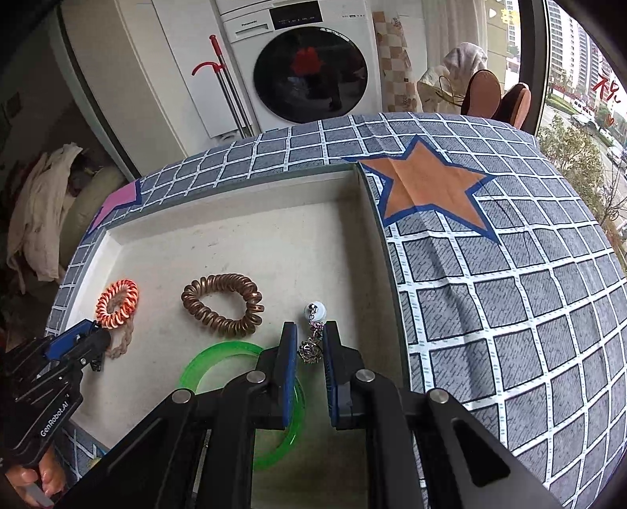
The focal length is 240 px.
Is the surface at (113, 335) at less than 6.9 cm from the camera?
No
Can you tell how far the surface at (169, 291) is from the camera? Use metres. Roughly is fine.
0.17 m
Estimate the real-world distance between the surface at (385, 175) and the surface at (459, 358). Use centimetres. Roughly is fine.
16 cm
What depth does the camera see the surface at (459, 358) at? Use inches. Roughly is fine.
4 in
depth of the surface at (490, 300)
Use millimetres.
125 mm
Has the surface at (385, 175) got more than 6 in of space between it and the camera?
Yes
